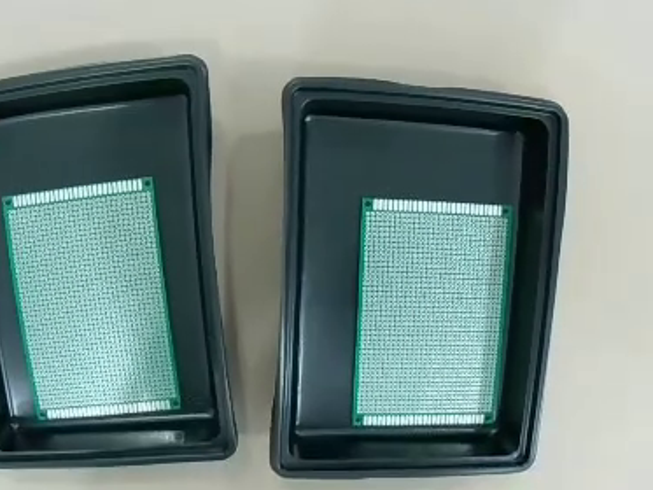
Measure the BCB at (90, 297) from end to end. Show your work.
Actual size ~ 11.9 cm
Edge pixels: (76, 187), (106, 415)
Apparent size = sqrt((106 - 76)**2 + (415 - 187)**2) = 230 px
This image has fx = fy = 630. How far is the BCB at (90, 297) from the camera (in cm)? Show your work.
Distance = focal length * actual size / apparent size = 630 * 11.9 / 230 = 32.6 cm
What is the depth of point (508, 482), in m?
0.349
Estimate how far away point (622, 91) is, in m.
0.301
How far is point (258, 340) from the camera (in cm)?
32.1
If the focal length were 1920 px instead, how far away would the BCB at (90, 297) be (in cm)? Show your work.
Distance = focal length * actual size / apparent size = 1920 * 11.9 / 230 = 99.3 cm
